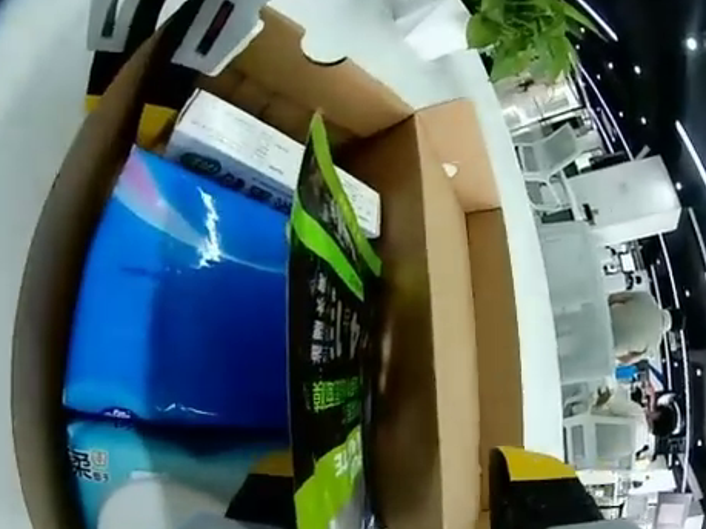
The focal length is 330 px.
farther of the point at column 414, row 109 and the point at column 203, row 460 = the point at column 414, row 109
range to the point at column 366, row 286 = 15.3 centimeters
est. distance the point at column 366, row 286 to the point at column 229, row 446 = 9.3 centimeters
